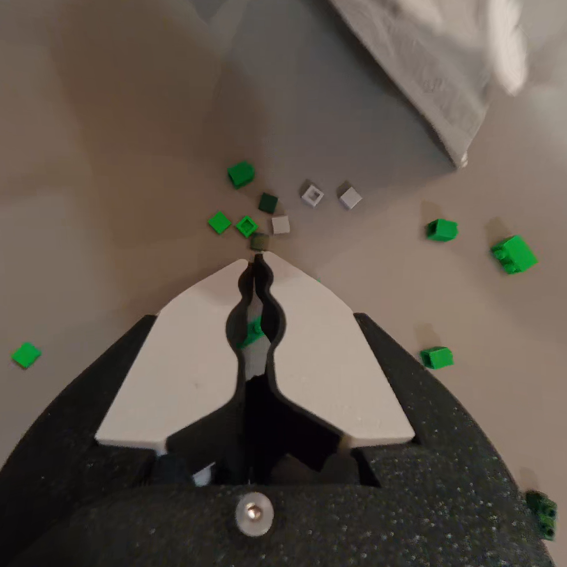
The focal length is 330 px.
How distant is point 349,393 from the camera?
0.074 m

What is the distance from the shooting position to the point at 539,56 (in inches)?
7.53

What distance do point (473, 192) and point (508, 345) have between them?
78 mm

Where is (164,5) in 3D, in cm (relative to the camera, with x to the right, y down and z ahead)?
(-6.1, -13.9, 16.3)

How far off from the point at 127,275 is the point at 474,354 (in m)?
0.171

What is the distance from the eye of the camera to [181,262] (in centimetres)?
15.2

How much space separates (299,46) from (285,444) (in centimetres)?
18.5

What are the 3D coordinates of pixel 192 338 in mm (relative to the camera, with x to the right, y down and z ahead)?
(-25, 15, 85)

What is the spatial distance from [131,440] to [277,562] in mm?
34

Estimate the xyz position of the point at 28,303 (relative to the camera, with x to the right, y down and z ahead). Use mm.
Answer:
(-115, 10, 140)

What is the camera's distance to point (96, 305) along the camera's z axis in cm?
14.4

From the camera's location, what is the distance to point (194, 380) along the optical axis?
7.4 centimetres

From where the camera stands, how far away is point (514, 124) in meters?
0.185

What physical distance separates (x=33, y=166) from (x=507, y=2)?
6.98 inches

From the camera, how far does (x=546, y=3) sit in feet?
0.641

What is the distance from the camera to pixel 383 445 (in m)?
0.065

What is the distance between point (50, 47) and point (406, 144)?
0.596 feet

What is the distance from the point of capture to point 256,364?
15.3 centimetres
